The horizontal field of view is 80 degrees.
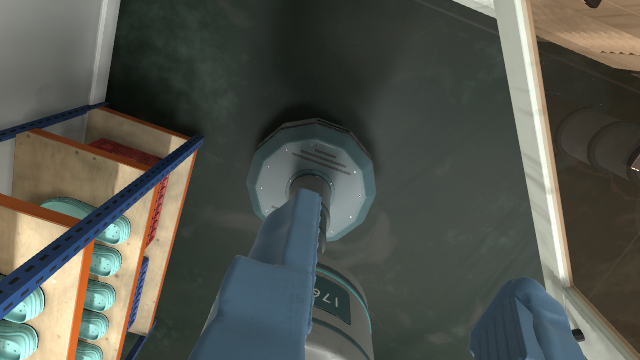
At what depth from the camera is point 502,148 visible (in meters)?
1.634

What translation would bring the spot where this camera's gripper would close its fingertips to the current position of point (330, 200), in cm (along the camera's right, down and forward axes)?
(4.6, 6.2, 137.4)

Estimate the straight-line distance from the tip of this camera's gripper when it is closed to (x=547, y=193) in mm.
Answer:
362

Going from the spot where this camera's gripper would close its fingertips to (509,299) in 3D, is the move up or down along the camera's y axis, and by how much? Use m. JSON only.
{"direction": "down", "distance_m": 0.022}

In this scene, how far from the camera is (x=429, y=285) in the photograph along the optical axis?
1900 mm

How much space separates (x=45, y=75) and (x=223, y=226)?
35.98 inches

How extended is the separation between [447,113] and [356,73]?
16.32 inches

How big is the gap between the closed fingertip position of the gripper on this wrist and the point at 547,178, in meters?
0.356

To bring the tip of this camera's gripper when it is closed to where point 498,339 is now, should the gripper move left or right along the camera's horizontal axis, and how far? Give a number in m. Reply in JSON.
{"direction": "right", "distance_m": 0.063}

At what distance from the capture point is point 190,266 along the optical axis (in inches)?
75.03

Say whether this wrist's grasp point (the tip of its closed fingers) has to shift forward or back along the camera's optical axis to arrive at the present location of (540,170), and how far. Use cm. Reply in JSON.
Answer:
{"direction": "forward", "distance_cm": 25.9}

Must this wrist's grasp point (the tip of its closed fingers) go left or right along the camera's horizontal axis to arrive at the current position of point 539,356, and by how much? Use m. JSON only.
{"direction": "right", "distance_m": 0.065}

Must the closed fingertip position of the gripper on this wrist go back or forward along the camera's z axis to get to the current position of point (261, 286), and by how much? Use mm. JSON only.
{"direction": "back", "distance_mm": 66}

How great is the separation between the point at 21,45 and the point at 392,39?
1.215 metres

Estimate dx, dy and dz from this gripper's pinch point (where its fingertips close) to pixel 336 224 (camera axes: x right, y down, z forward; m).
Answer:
(0.072, 0.163, 1.418)

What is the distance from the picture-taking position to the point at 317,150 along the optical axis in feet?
4.775

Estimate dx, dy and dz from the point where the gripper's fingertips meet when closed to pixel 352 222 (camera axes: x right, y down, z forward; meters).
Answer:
(0.137, 0.155, 1.415)

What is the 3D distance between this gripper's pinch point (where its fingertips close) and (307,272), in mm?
53

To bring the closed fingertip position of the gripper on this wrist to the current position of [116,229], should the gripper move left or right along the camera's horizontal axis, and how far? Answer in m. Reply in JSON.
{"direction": "left", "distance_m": 0.666}

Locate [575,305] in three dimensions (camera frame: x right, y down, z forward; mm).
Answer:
(289, 142, 432)
